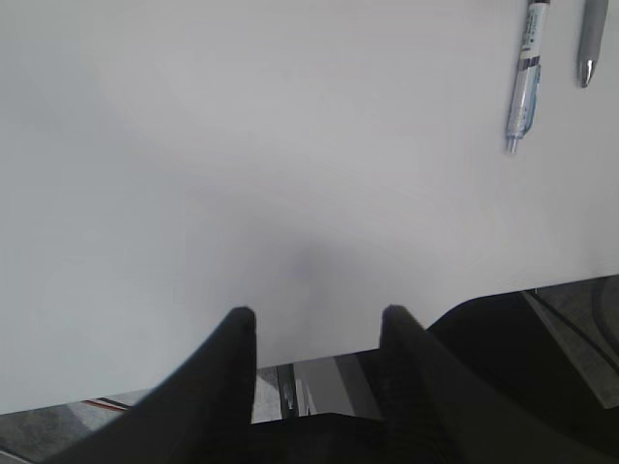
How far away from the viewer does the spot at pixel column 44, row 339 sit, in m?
0.288
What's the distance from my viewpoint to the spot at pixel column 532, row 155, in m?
0.296
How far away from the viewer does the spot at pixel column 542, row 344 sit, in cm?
59.0
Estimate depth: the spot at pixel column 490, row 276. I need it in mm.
311
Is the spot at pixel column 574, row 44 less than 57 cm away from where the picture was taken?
yep
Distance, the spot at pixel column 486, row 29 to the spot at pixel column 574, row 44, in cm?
5.4
